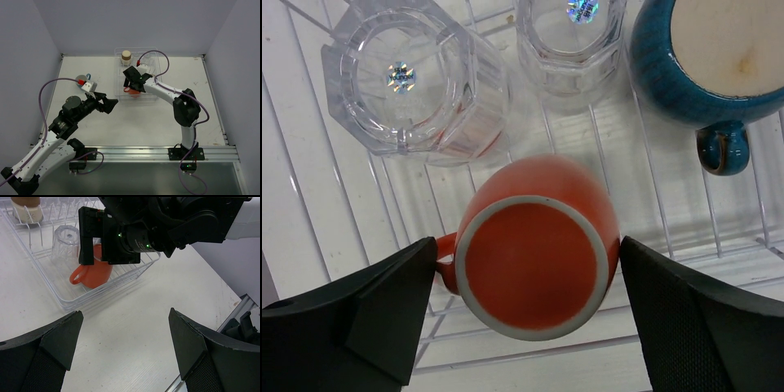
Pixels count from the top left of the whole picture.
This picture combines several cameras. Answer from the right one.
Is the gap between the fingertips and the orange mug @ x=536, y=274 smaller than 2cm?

no

